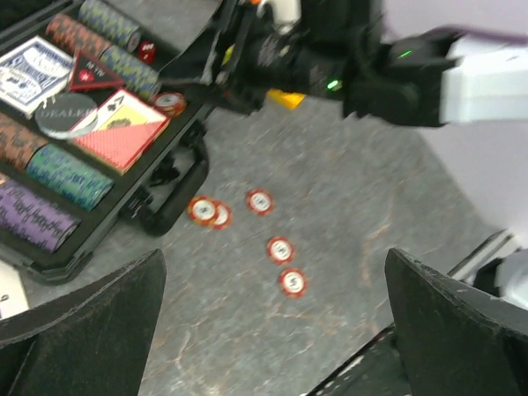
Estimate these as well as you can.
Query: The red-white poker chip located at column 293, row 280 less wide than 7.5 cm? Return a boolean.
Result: true
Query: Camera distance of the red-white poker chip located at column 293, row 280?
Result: 49.1 cm
